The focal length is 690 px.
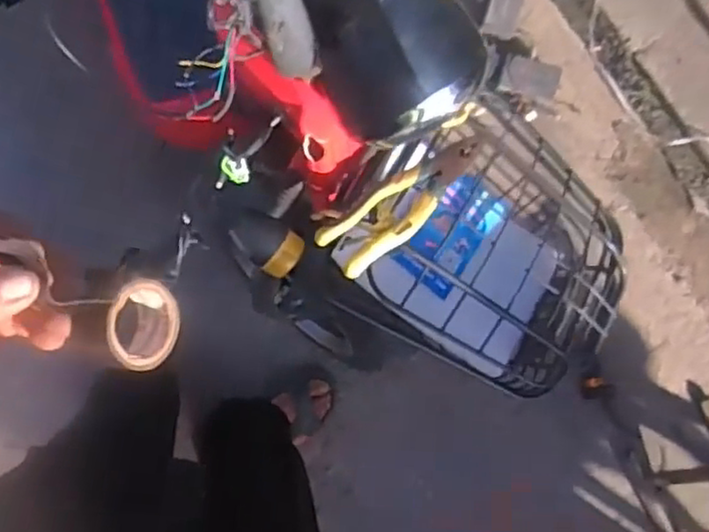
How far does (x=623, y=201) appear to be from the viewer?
1584mm

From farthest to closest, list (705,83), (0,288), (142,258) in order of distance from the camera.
(705,83) → (142,258) → (0,288)

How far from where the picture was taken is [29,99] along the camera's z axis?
126.8 centimetres

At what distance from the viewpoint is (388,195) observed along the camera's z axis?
62.0 cm

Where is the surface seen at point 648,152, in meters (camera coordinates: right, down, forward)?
(0.678, -0.261, 1.592)

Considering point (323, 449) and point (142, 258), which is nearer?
point (142, 258)

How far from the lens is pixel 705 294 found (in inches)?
64.59

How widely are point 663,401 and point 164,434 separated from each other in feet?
4.13

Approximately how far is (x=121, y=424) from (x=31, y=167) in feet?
2.42

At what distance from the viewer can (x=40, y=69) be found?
1256 millimetres

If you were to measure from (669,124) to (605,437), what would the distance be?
2.464 feet

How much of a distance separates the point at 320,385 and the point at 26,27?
2.874 ft

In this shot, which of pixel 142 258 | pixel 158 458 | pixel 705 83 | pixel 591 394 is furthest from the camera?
pixel 705 83

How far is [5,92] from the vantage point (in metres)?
1.26

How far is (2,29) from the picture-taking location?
4.045ft

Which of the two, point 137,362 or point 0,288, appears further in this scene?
point 137,362

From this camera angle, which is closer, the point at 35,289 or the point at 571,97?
the point at 35,289

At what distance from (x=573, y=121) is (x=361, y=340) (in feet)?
2.26

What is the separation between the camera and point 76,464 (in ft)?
2.32

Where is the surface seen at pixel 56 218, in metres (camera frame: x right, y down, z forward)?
(-0.568, -0.090, 1.304)

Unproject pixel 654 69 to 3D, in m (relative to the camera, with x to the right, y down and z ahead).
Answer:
(0.702, -0.460, 1.612)

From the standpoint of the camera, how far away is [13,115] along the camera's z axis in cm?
127.1

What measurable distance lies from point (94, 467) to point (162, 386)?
0.402ft
